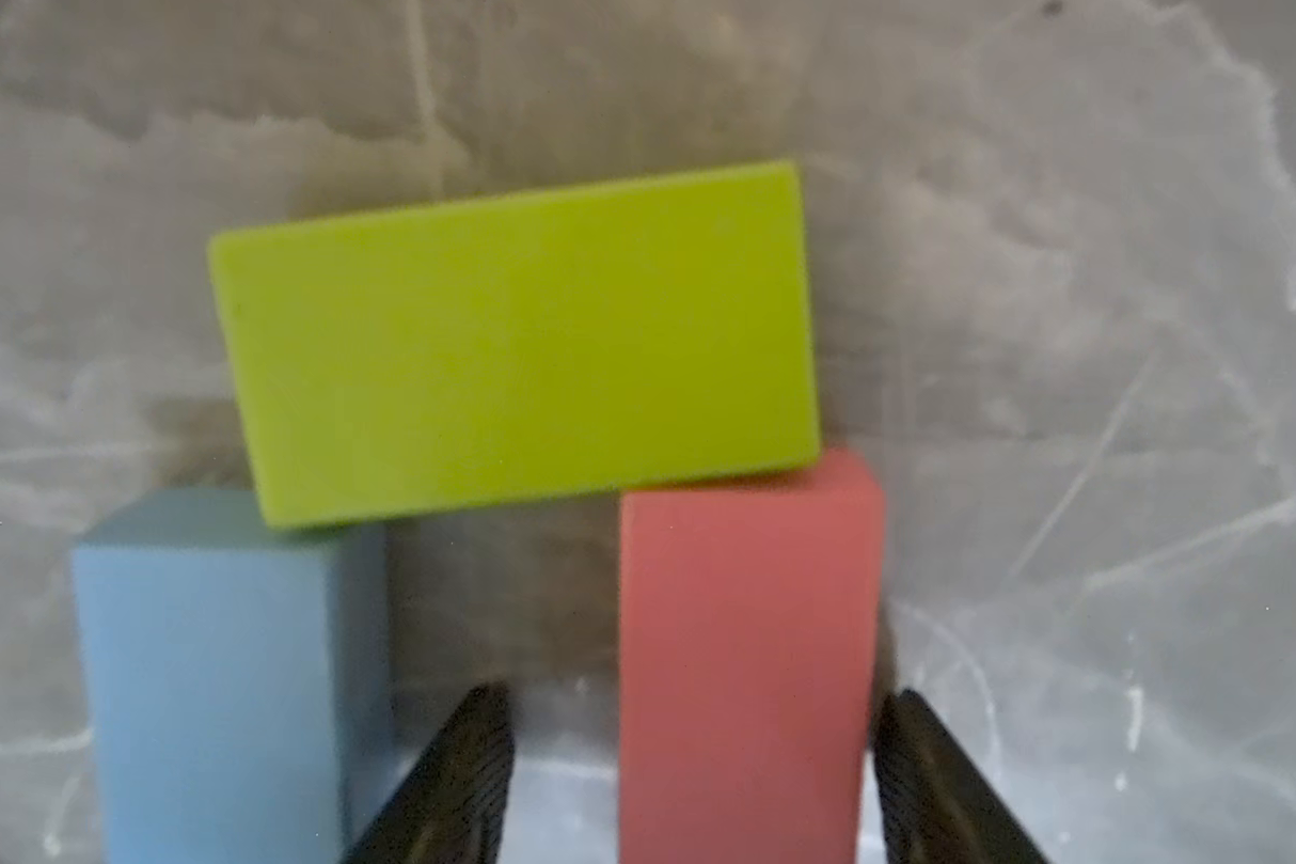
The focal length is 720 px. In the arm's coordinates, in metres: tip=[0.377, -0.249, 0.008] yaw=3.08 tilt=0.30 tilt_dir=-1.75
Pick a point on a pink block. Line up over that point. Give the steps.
Pink block: at (744, 680)
Spot straight below the gripper: (682, 730)
Gap right in the image ≈ 0.006 m
Gap up in the image ≈ 0.015 m
Image right, in the arm's axes = (cos(yaw), sin(yaw)) = (cos(3.08), sin(3.08)) = (-0.998, 0.062)
Image up, in the arm's axes = (-sin(yaw), cos(yaw)) = (-0.062, -0.998)
Move = gap right * image right + gap up * image up = 0.006 * (-0.998, 0.062) + 0.015 * (-0.062, -0.998) = (-0.007, -0.015) m
Goal = tip + move = (0.377, -0.249) + (-0.007, -0.015) = (0.370, -0.264) m
Distance to move = sqrt((-0.007)^2 + (-0.015)^2) = 0.017 m
Lined up before the move (within 0.02 m)? 0.017 < 0.02, so yes
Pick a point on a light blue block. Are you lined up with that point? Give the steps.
Light blue block: at (219, 703)
Spot straight below the gripper: (682, 730)
Gap right in the image ≈ -0.053 m
Gap up in the image ≈ 0.014 m
Image right, in the arm's axes = (cos(yaw), sin(yaw)) = (cos(3.08), sin(3.08)) = (-0.998, 0.062)
Image up, in the arm's axes = (-sin(yaw), cos(yaw)) = (-0.062, -0.998)
Move = gap right * image right + gap up * image up = -0.053 * (-0.998, 0.062) + 0.014 * (-0.062, -0.998) = (0.052, -0.017) m
Goal = tip + move = (0.377, -0.249) + (0.052, -0.017) = (0.429, -0.266) m
Distance to move = sqrt(0.052^2 + (-0.017)^2) = 0.055 m
Lined up (within 0.02 m)? 0.055 >= 0.02, so no
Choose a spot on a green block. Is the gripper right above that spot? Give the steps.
Green block: at (518, 341)
Spot straight below the gripper: (682, 730)
Gap right in the image ≈ -0.017 m
Gap up in the image ≈ 0.052 m
Image right, in the arm's axes = (cos(yaw), sin(yaw)) = (cos(3.08), sin(3.08)) = (-0.998, 0.062)
Image up, in the arm's axes = (-sin(yaw), cos(yaw)) = (-0.062, -0.998)
Move = gap right * image right + gap up * image up = -0.017 * (-0.998, 0.062) + 0.052 * (-0.062, -0.998) = (0.014, -0.053) m
Goal = tip + move = (0.377, -0.249) + (0.014, -0.053) = (0.391, -0.302) m
Distance to move = sqrt(0.014^2 + (-0.053)^2) = 0.055 m
Lined up (within 0.02 m)? 0.055 >= 0.02, so no
